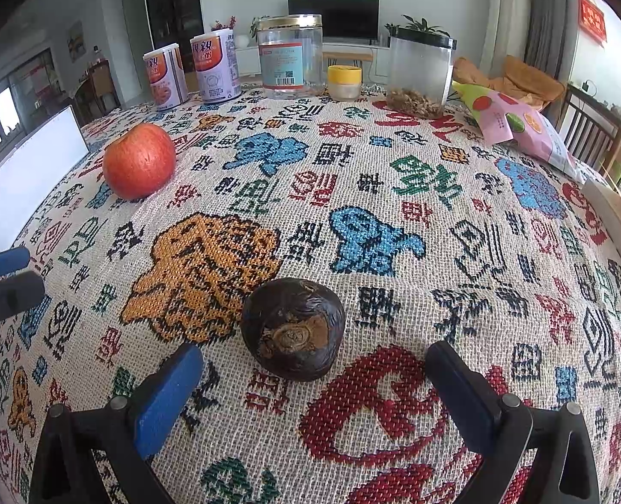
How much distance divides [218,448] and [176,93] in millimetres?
485

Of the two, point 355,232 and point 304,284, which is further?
point 355,232

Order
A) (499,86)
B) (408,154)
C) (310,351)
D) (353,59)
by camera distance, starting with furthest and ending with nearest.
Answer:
(353,59) → (499,86) → (408,154) → (310,351)

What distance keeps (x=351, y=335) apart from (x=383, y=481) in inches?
2.65

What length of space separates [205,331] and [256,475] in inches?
2.78

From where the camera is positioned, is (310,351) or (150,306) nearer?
(310,351)

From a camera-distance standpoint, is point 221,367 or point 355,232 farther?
point 355,232

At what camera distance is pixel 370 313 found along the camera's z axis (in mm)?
117

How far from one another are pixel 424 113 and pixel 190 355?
1.119 feet

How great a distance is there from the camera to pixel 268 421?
89 millimetres

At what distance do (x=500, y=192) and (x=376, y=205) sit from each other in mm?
123

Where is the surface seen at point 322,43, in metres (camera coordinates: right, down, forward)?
(0.015, -0.296, 0.285)

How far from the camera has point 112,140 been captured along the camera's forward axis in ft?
1.01

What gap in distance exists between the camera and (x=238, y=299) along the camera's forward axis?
0.12 meters

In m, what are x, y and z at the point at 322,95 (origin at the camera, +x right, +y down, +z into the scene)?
(0.016, -0.224, 0.329)

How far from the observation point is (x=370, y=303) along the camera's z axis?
11.8cm

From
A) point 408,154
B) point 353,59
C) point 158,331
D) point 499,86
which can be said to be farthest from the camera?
point 353,59

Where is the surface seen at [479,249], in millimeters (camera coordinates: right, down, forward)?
(106, -3, 141)

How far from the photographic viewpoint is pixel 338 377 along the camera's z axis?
0.330 ft

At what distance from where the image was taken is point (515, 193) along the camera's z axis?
180 millimetres

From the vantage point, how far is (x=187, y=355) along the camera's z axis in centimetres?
8.9

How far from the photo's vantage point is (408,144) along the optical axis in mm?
224

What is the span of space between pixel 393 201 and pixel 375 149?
78 millimetres
